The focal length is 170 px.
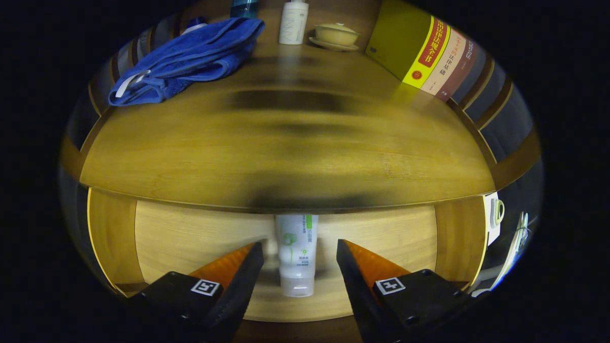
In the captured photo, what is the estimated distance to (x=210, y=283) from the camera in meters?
0.060

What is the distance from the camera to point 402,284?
0.058 metres

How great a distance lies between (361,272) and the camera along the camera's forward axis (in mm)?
85

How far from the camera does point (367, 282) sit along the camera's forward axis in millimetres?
72

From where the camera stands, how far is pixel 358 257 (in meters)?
0.107

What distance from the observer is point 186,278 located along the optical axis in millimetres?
57
